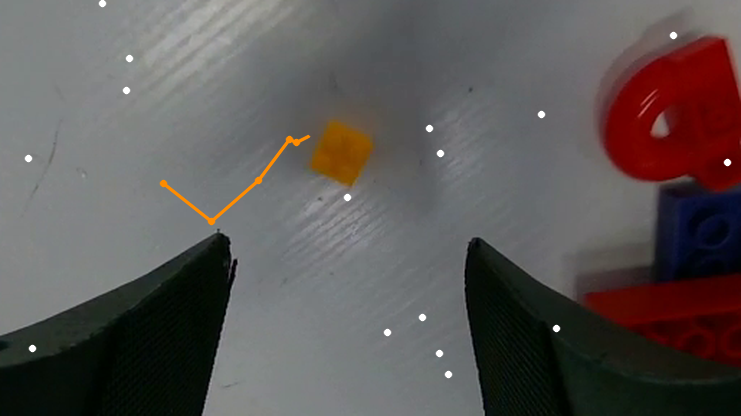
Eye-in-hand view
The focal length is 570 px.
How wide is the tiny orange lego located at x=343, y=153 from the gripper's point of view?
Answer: 1.8 cm
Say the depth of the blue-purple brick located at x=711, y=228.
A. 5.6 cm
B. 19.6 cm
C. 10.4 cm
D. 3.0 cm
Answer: B.
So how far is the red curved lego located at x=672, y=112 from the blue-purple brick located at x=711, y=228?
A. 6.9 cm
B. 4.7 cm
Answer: B.
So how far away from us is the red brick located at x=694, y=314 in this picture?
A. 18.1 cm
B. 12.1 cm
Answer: A.
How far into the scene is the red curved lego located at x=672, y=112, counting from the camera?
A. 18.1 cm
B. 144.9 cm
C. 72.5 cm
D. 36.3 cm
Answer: A.
